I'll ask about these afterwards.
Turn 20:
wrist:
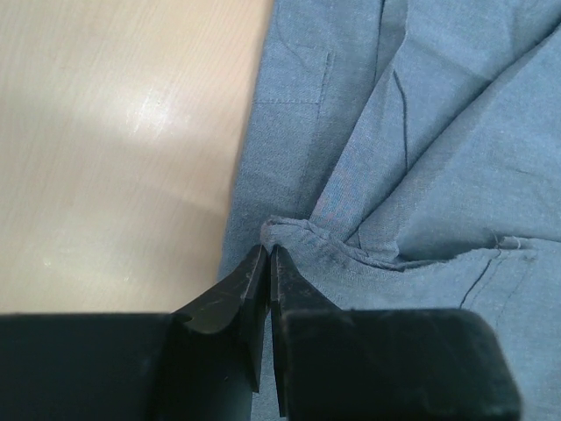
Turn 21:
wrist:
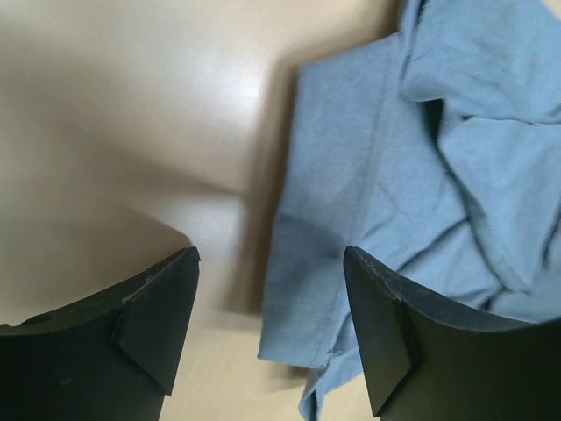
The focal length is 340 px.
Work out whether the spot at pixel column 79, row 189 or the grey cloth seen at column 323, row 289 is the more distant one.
the grey cloth seen at column 323, row 289
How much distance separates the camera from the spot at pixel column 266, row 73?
13.4 cm
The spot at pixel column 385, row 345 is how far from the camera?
8.8 cm
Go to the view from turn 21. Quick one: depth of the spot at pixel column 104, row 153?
11.4 cm
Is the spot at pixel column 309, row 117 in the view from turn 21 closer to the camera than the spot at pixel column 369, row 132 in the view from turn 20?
yes
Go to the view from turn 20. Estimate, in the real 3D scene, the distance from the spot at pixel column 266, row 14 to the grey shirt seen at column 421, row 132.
9.0 cm
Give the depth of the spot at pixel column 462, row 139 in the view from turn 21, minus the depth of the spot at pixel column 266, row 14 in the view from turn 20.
2.8 cm
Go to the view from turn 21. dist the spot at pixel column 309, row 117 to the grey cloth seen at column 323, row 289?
7.9 cm
